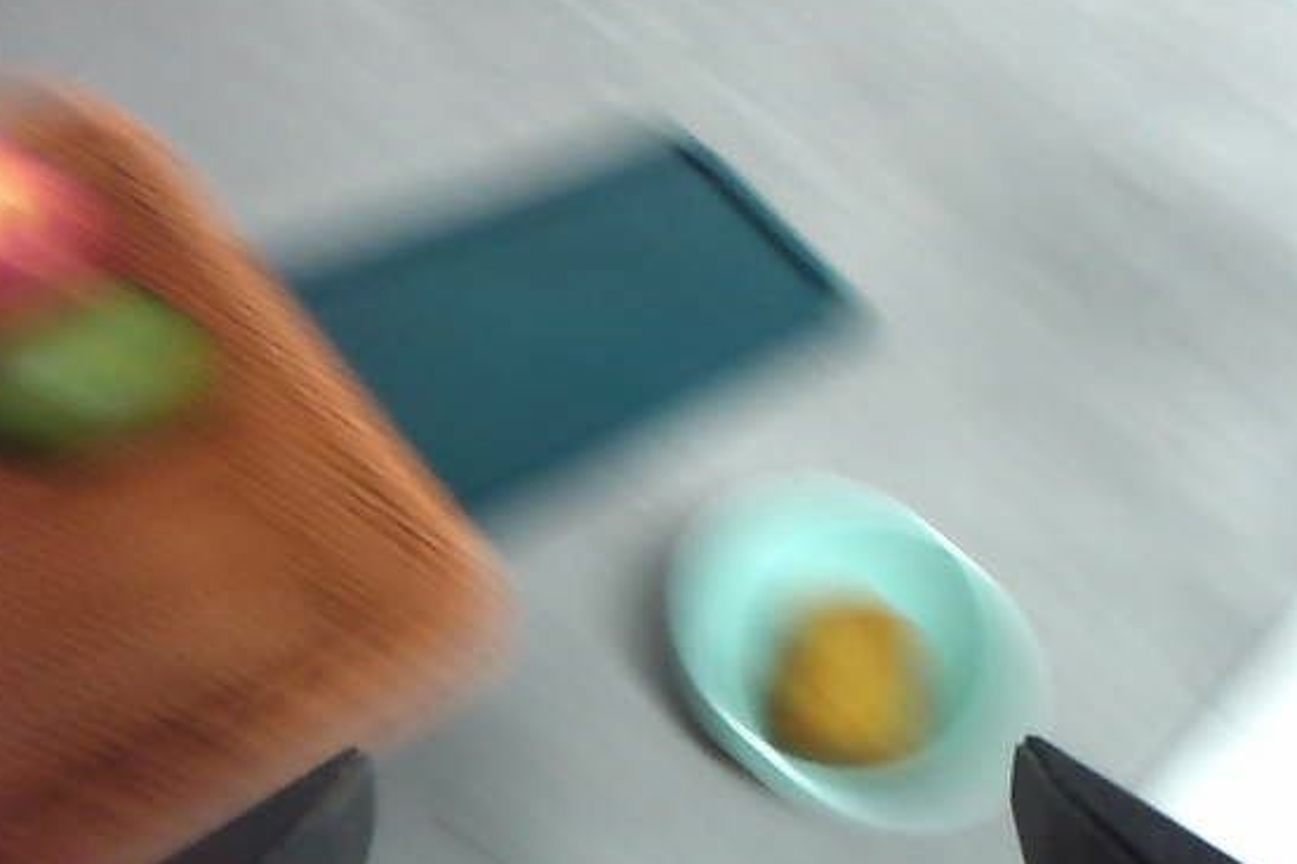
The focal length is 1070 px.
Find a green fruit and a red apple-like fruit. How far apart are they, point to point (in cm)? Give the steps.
Green fruit: pixel (97, 368), depth: about 35.2 cm
Red apple-like fruit: pixel (17, 231), depth: about 35.4 cm
Offset in the image plane: about 5.3 cm
Depth offset = 35.4 - 35.2 = 0.2 cm
Straight-line distance = sqrt(offset in the image plane^2 + depth offset^2) = sqrt(5.3^2 + 0.2^2) = 5.3 cm
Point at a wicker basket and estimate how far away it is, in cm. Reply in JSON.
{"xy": [201, 610], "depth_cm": 36.5}
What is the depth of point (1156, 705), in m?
0.459
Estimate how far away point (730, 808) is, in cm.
38.9
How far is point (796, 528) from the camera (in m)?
0.404
